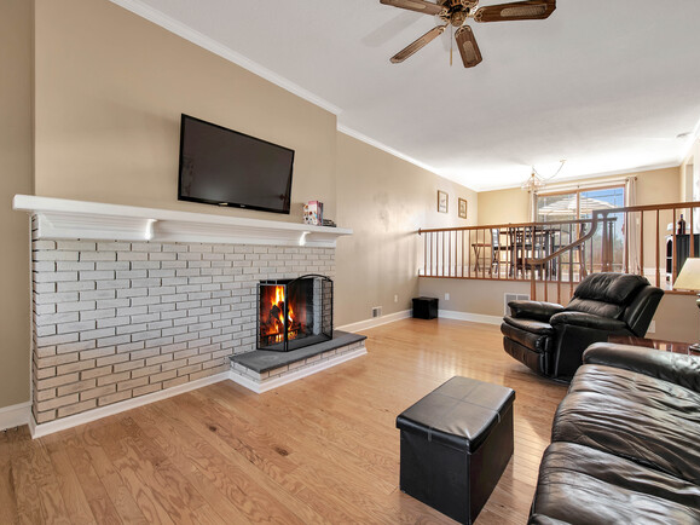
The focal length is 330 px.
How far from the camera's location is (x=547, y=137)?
5.09m

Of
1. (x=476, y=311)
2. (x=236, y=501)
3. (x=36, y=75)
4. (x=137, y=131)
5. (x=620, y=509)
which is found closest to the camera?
(x=620, y=509)

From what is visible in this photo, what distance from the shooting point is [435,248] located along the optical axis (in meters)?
6.30

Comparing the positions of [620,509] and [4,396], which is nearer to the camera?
[620,509]

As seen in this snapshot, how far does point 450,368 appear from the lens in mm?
3269

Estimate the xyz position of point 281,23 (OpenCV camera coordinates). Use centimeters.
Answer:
(-54, -186, 258)

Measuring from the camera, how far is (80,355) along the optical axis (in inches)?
83.5

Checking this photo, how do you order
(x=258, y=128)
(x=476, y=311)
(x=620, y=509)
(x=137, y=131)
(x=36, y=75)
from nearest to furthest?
(x=620, y=509) → (x=36, y=75) → (x=137, y=131) → (x=258, y=128) → (x=476, y=311)

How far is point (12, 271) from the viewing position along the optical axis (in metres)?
2.10

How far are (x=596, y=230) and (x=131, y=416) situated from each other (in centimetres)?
563

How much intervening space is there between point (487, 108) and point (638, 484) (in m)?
4.09

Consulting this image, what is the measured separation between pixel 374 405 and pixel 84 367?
1.98m

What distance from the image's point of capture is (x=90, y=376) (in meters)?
2.16

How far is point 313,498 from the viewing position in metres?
1.52

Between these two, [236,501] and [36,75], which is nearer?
[236,501]

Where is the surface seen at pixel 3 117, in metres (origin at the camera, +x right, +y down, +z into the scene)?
(-2.19, -0.91, 2.05)

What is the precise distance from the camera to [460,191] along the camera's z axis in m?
8.00

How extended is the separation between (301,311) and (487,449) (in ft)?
7.50

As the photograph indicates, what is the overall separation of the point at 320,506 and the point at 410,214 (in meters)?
5.14

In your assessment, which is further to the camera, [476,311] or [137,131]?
[476,311]

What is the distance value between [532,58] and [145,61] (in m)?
3.28

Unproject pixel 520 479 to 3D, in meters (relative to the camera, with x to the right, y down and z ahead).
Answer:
(0.85, 1.08, 1.67)

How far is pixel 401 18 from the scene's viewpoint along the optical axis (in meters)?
2.53
